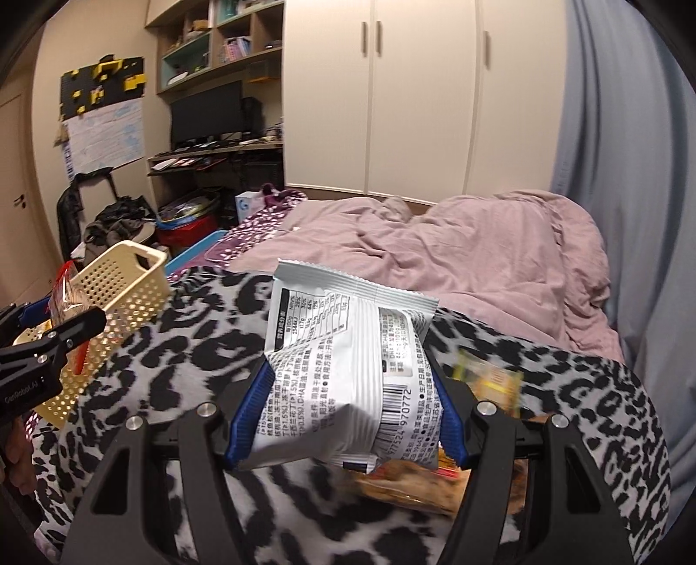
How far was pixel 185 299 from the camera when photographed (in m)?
0.29

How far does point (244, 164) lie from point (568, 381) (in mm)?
1625

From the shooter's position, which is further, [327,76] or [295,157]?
[295,157]

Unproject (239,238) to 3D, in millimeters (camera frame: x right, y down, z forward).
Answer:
(-438, -199, 1017)

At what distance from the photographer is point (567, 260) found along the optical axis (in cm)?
58.7

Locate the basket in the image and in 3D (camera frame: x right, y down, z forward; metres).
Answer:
(126, 278), at (-0.393, -0.015, 0.356)

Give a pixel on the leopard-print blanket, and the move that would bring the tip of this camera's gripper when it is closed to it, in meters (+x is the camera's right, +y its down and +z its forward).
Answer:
[174,348], offset (-0.180, 0.027, 0.101)

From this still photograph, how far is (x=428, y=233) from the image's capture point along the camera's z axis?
0.76 metres

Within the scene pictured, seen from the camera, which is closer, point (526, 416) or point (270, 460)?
point (270, 460)

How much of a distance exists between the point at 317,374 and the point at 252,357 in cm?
16.7

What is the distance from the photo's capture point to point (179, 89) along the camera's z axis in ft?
4.92

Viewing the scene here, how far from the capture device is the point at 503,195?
36.13 inches

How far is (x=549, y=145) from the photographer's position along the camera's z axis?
29.80 inches

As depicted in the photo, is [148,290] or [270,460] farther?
[148,290]

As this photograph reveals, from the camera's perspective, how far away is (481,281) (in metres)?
0.62

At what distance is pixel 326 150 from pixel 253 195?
1.494 ft

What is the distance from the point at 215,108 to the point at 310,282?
1942 mm

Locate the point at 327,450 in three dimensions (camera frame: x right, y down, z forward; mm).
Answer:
(-7, 60, 85)

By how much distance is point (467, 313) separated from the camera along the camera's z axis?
422mm

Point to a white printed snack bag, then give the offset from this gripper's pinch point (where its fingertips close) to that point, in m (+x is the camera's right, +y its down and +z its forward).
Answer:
(344, 370), offset (-0.002, -0.008, -0.039)
